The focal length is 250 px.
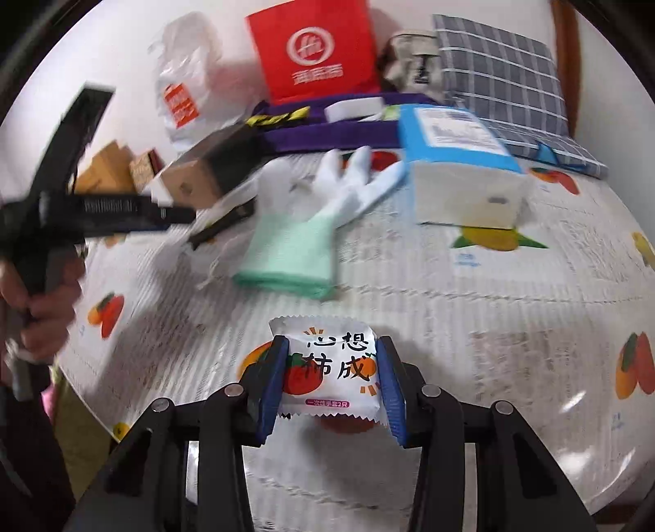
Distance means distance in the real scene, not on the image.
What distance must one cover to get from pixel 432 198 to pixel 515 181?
0.066m

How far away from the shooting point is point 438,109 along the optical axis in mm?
209

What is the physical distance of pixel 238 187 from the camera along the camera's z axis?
0.280 meters

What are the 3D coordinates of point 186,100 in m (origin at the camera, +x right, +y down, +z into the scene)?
(-0.296, -0.363, 0.352)

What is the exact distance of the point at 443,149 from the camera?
0.147 meters

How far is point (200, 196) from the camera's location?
0.253 meters

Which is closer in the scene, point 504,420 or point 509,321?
point 504,420

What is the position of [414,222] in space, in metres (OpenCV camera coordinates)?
(0.065, -0.045, 0.190)

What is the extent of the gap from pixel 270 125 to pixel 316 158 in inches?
5.58

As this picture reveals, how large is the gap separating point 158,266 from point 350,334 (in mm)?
216

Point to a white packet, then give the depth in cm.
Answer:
(331, 372), 10.0 cm

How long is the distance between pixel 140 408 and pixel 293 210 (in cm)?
20.4

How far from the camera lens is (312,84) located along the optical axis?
0.394 m

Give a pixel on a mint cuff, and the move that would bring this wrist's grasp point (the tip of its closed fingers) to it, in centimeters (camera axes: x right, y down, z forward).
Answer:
[311,229], offset (-1.6, -7.1, 4.6)

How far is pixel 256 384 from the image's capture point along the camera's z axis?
79 mm

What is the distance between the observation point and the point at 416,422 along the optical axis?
0.208 feet

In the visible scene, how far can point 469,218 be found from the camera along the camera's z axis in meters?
0.170

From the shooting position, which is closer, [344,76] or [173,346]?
[173,346]

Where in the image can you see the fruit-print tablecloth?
[491, 310]

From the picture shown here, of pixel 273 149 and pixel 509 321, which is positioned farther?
pixel 273 149
